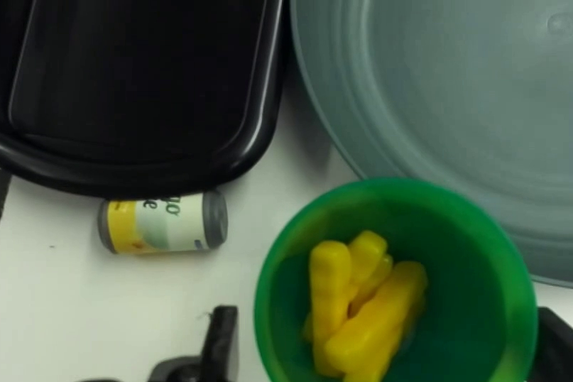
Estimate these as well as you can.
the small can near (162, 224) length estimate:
6 cm
